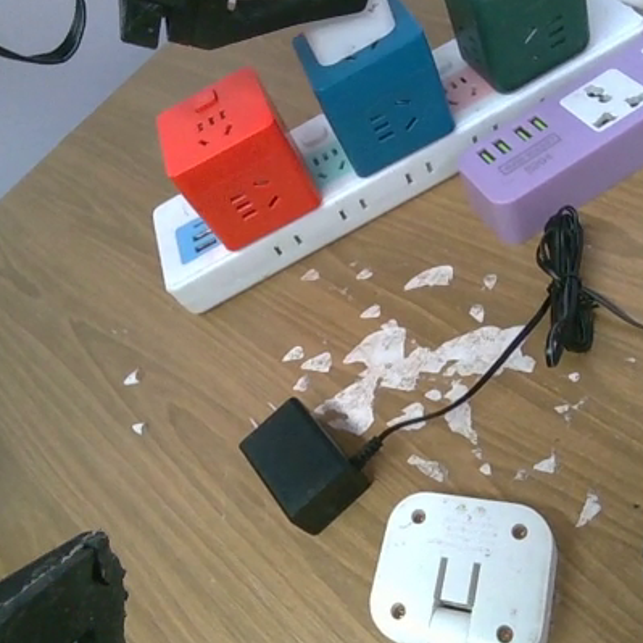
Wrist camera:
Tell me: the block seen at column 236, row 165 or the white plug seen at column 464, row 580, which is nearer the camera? The white plug
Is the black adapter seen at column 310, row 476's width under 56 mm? Yep
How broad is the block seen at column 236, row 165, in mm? 59 mm
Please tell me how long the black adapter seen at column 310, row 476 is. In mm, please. 52 mm
